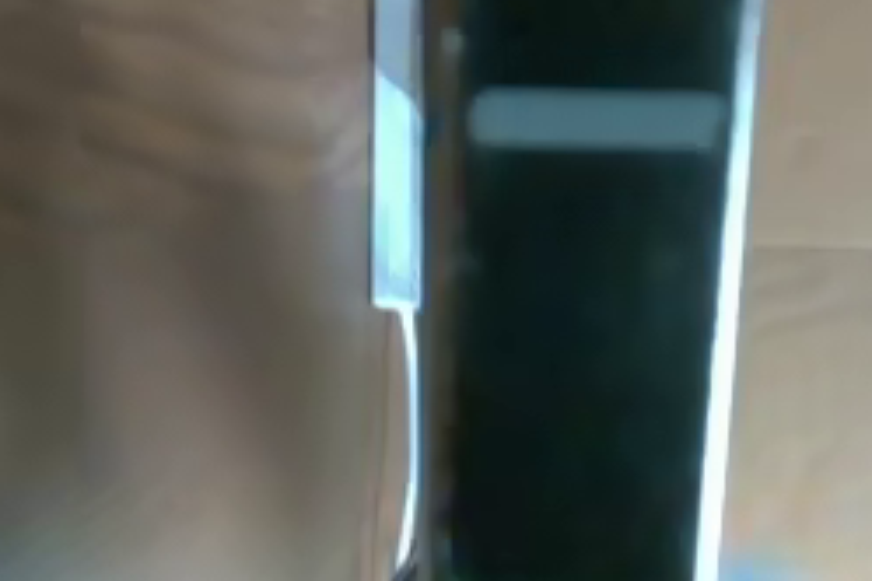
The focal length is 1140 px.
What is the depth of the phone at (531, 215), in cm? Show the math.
Actual size ≈ 1.4 cm
Opposite edges: (427, 214), (724, 218)
Size in the image = sqrt((724 - 427)^2 + (218 - 214)^2) = 297 px
Distance from the camera = focal length * actual size / size in the image = 1140 * 1.4 / 297 = 5.4 cm
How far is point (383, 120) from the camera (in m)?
0.576
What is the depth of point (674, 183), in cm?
5.2
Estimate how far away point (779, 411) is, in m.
0.988
